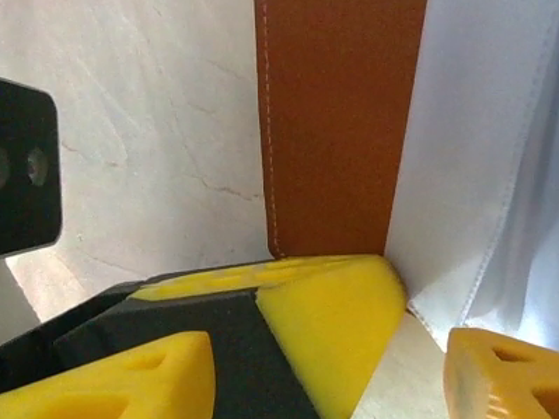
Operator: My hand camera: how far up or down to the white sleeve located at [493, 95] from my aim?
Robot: Up: 0.031 metres.
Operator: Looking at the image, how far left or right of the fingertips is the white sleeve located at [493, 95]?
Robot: Right: 0.036 metres.
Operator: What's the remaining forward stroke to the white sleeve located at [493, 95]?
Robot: Approx. 0.044 metres.
